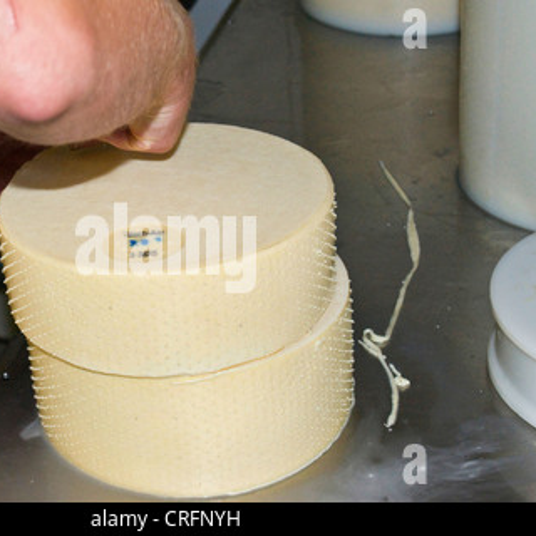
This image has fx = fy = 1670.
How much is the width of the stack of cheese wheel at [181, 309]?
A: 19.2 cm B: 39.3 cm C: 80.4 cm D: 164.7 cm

A

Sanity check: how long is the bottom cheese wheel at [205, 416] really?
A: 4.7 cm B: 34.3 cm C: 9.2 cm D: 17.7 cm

D

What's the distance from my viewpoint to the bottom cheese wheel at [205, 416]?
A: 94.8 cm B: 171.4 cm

A

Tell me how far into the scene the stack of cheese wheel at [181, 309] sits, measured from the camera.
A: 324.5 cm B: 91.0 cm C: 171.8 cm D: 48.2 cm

B

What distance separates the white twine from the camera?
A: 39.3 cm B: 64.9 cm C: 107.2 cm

C

